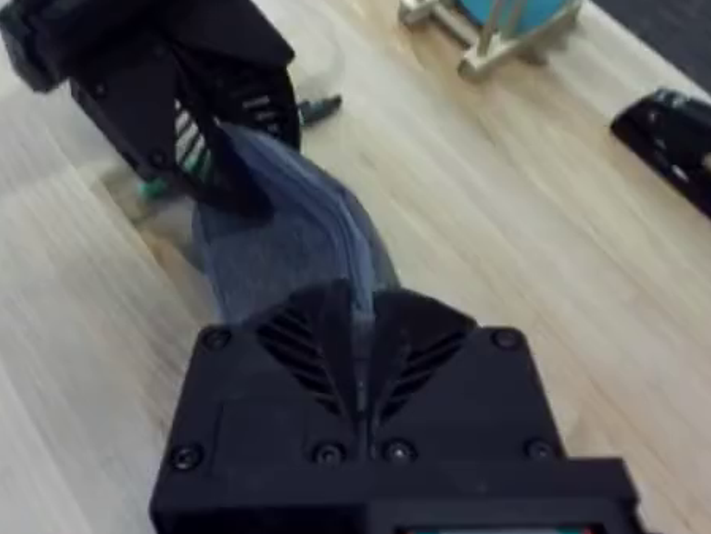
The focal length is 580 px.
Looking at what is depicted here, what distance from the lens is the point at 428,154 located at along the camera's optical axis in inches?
15.26

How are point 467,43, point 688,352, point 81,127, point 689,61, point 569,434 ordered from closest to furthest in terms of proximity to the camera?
point 569,434 → point 688,352 → point 81,127 → point 467,43 → point 689,61

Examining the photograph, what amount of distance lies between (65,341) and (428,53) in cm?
31.5

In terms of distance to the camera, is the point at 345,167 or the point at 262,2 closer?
the point at 345,167

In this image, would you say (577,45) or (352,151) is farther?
(577,45)

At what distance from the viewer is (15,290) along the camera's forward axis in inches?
12.41

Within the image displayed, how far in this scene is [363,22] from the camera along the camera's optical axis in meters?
0.439

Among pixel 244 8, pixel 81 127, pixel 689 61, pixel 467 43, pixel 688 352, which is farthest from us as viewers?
pixel 689 61

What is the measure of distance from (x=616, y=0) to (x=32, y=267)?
6.763 feet

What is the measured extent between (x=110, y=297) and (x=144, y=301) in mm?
19

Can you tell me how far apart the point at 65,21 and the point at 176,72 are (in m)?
0.045

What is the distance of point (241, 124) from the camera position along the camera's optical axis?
264 mm

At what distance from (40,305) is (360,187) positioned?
19.6cm

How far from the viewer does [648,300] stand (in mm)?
355

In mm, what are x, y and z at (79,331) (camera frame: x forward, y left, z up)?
(309, 146, -34)

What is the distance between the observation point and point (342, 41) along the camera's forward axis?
42.8 centimetres

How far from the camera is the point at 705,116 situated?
36.7 centimetres

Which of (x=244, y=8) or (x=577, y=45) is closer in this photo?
(x=244, y=8)

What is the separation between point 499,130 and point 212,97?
0.222m

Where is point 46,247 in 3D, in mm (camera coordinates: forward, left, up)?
(328, 175, 11)

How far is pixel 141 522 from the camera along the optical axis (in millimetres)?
271

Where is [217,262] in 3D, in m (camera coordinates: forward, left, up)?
(0.296, 0.070, 0.003)

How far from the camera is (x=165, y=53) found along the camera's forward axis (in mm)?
242
